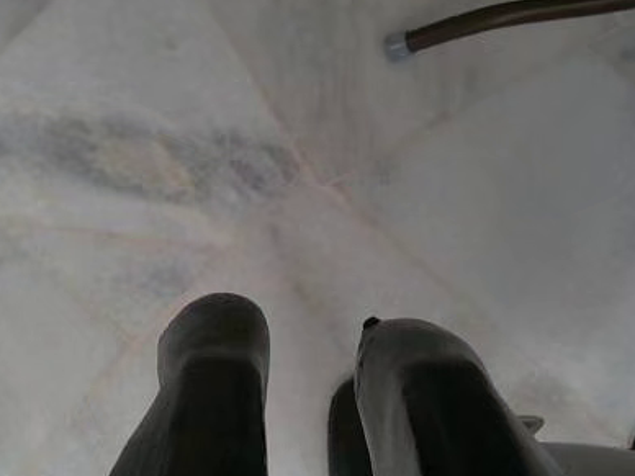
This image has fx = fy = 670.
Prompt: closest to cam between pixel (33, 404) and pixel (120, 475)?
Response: pixel (120, 475)

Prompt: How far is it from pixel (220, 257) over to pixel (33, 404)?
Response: ~9.4 inches

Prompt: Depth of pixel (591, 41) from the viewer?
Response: ~28.6 inches

